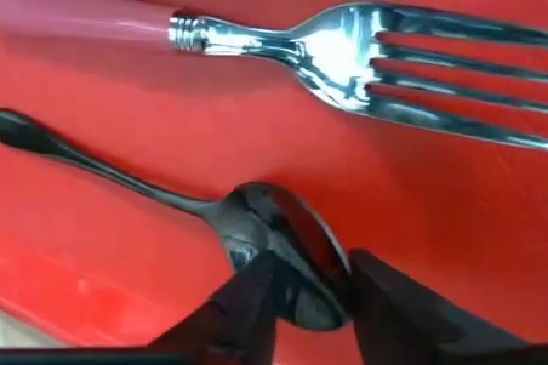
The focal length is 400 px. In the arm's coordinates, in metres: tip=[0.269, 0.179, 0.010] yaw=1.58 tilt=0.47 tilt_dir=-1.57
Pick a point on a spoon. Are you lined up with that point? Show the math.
Spoon: at (176, 203)
Spot straight below the gripper: (316, 263)
Offset right in the picture ≈ -0.061 m
Offset up in the picture ≈ 0.003 m
Picture right, in the arm's axes = (cos(yaw), sin(yaw)) = (cos(1.58), sin(1.58)) = (-0.009, 1.000)
Picture up, in the arm's axes = (-sin(yaw), cos(yaw)) = (-1.000, -0.009)
Move = offset right * picture right + offset up * picture up = -0.061 * (-0.009, 1.000) + 0.003 * (-1.000, -0.009) = (-0.002, -0.061) m
Target = tip + move = (0.269, 0.179) + (-0.002, -0.061) = (0.267, 0.118) m
Length of the move = sqrt((-0.002)^2 + (-0.061)^2) = 0.061 m
Lined up (within 0.02 m)? 0.061 >= 0.02, so no
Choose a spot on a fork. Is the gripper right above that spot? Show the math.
Fork: at (284, 39)
Spot straight below the gripper: (316, 263)
Offset right in the picture ≈ -0.018 m
Offset up in the picture ≈ 0.058 m
Picture right, in the arm's axes = (cos(yaw), sin(yaw)) = (cos(1.58), sin(1.58)) = (-0.009, 1.000)
Picture up, in the arm's axes = (-sin(yaw), cos(yaw)) = (-1.000, -0.009)
Move = offset right * picture right + offset up * picture up = -0.018 * (-0.009, 1.000) + 0.058 * (-1.000, -0.009) = (-0.058, -0.019) m
Target = tip + move = (0.269, 0.179) + (-0.058, -0.019) = (0.211, 0.160) m
Length of the move = sqrt((-0.058)^2 + (-0.019)^2) = 0.061 m
Lined up (within 0.02 m)? 0.061 >= 0.02, so no
